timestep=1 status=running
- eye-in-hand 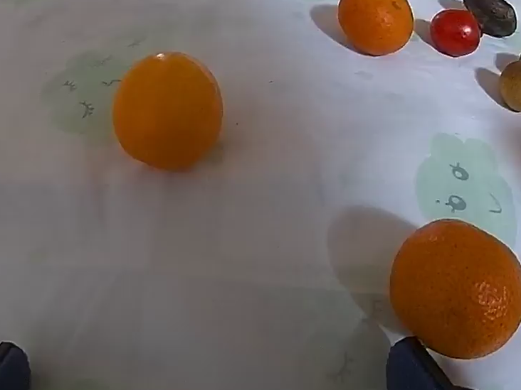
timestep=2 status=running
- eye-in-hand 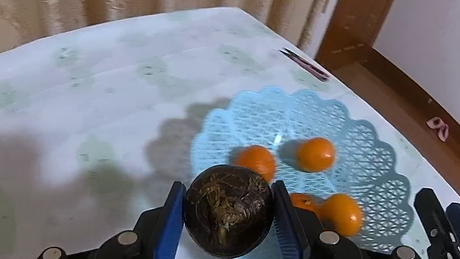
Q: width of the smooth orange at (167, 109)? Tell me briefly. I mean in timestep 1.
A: Around 3.6 centimetres across.
